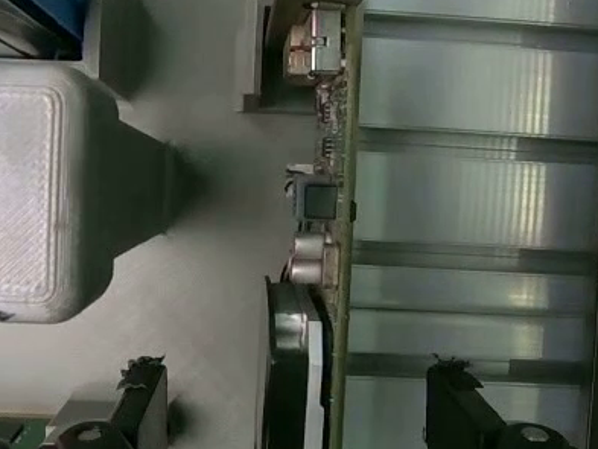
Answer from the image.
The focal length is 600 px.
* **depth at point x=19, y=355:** 20.1 cm.
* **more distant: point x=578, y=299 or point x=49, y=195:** Point x=578, y=299.
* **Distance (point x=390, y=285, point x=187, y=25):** 11.4 cm.
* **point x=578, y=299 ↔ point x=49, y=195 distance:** 20.4 cm.
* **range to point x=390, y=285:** 21.5 cm.
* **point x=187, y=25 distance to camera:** 19.8 cm.
